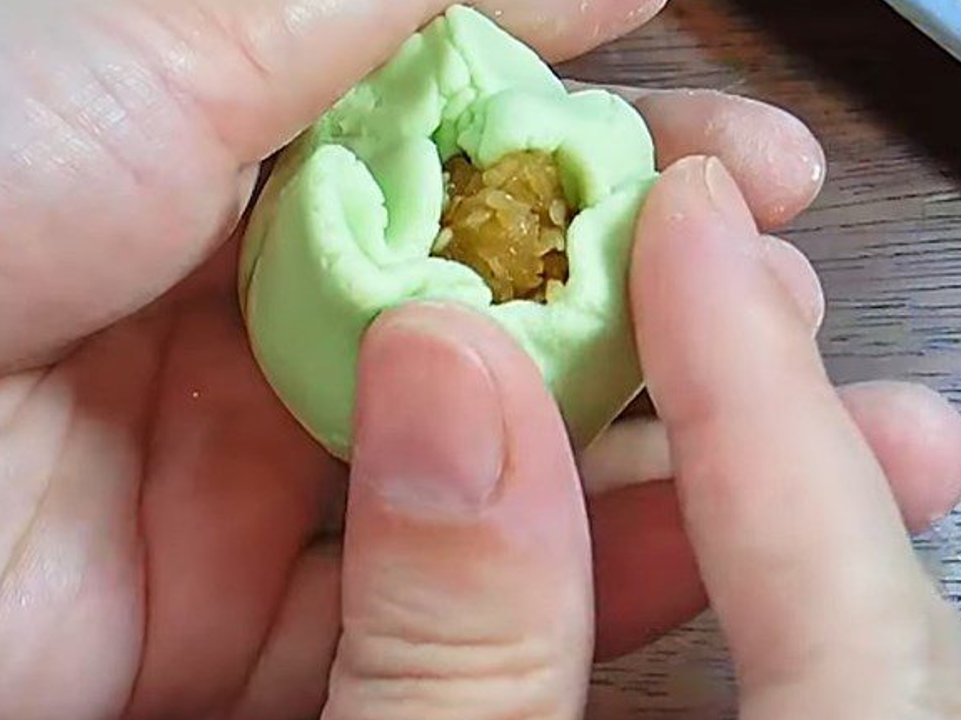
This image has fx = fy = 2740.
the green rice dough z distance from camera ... 0.223m.
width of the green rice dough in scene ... 0.036m.
